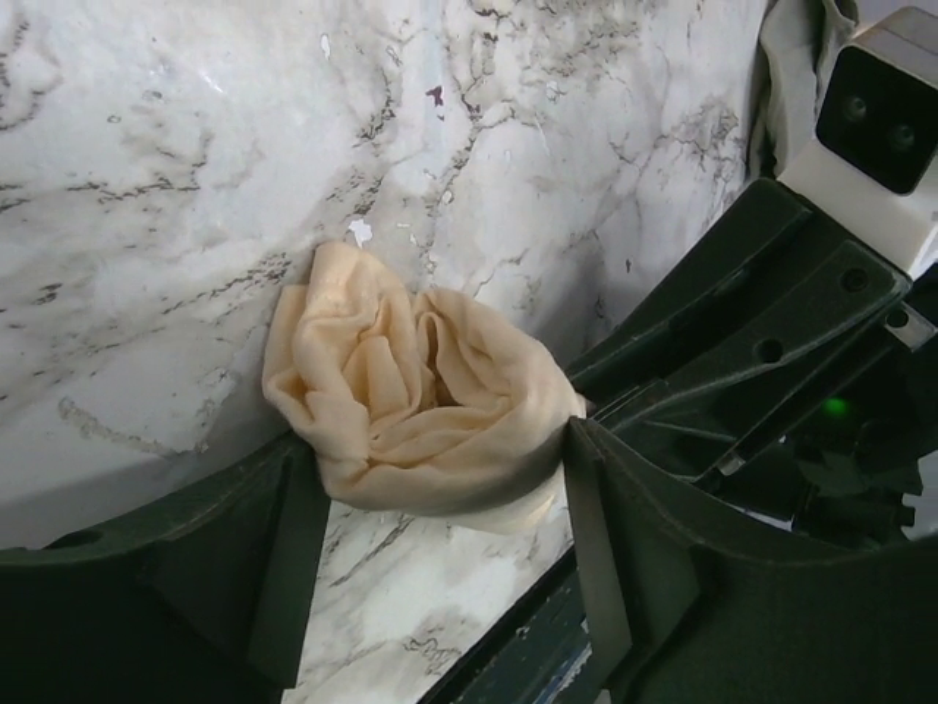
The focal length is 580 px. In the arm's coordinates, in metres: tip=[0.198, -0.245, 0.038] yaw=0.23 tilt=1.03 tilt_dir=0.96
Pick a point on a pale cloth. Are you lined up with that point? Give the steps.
Pale cloth: at (431, 409)
Going straight down, the gripper lands at: (447, 431)
Offset right in the image ≈ -0.009 m
Offset up in the image ≈ 0.009 m
Image right, in the arm's axes = (cos(yaw), sin(yaw)) = (cos(0.23), sin(0.23)) = (0.974, 0.228)
Image up, in the arm's axes = (-sin(yaw), cos(yaw)) = (-0.228, 0.974)
Move = offset right × image right + offset up × image up = -0.009 × (0.974, 0.228) + 0.009 × (-0.228, 0.974) = (-0.011, 0.007) m
New position = tip + move = (0.198, -0.245) + (-0.011, 0.007) = (0.187, -0.238) m
Length of the move = √((-0.011)² + 0.007²) = 0.013 m
Lined up (within 0.02 m)? 0.013 < 0.02, so yes
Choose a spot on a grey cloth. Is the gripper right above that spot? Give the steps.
Grey cloth: at (802, 35)
Going straight down, the gripper lands at: (447, 431)
Offset right in the image ≈ 0.381 m
Offset up in the image ≈ 0.170 m
Image right, in the arm's axes = (cos(yaw), sin(yaw)) = (cos(0.23), sin(0.23)) = (0.974, 0.228)
Image up, in the arm's axes = (-sin(yaw), cos(yaw)) = (-0.228, 0.974)
Move = offset right × image right + offset up × image up = 0.381 × (0.974, 0.228) + 0.170 × (-0.228, 0.974) = (0.332, 0.252) m
New position = tip + move = (0.198, -0.245) + (0.332, 0.252) = (0.530, 0.007) m
Length of the move = √(0.332² + 0.252²) = 0.417 m
Lined up (within 0.02 m)? 0.417 ≥ 0.02, so no
